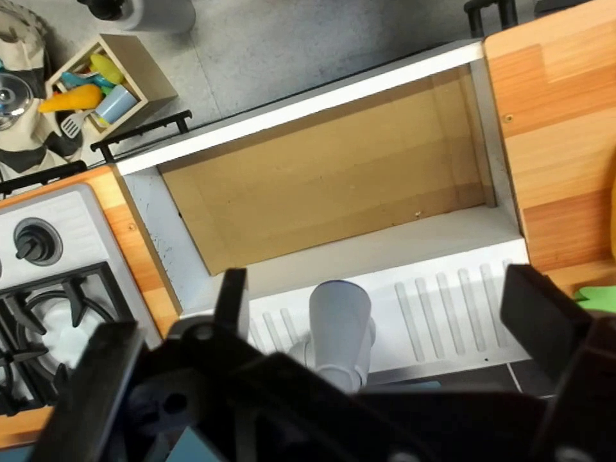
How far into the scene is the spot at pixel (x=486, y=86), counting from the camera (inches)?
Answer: around 14.7in
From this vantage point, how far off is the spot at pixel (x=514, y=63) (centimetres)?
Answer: around 34.7cm
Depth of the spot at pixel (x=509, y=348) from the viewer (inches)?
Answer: around 16.7in
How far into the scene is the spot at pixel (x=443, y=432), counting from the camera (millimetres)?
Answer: around 86mm
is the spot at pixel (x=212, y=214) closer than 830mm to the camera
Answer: yes
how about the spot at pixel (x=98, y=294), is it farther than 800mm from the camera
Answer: no
